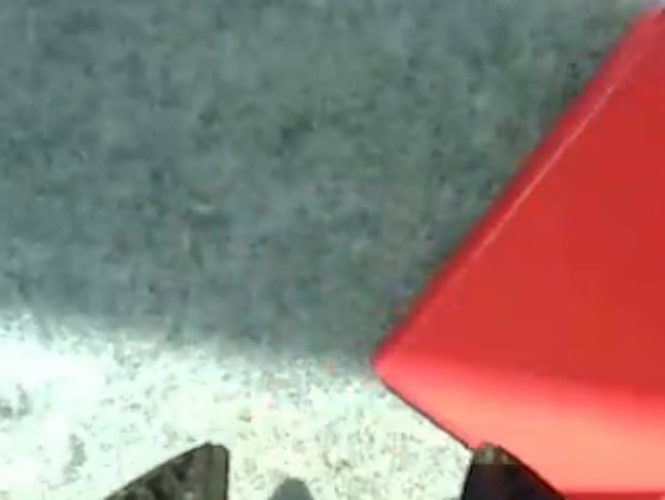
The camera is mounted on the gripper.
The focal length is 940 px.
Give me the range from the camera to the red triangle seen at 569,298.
Approx. 5.8 inches.
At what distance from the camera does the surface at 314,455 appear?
Approx. 6.1 inches.
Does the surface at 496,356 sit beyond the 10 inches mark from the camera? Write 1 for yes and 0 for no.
0
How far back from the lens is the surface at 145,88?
Approx. 5.8 inches.
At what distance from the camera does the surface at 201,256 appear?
Approx. 5.9 inches.
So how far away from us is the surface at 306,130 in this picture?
Approx. 5.8 inches.
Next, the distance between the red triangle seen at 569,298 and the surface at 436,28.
Approx. 1.8 inches.
